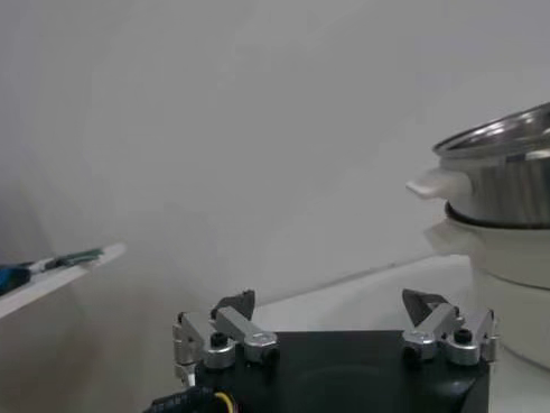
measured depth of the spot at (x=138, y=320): 0.822 metres
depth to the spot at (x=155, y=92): 0.719 metres
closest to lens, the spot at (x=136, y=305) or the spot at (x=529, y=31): the spot at (x=529, y=31)
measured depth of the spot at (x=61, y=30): 0.729 metres
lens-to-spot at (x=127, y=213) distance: 0.777 metres
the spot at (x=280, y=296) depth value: 0.753 metres
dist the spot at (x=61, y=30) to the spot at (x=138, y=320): 0.591 metres
